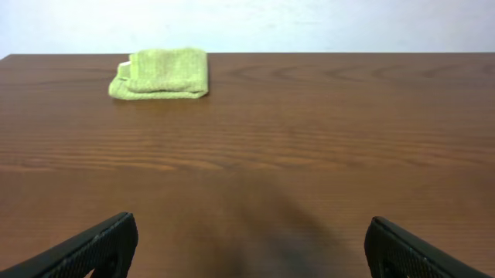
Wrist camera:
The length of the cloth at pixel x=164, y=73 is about 161mm.
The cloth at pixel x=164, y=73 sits 449mm from the camera.
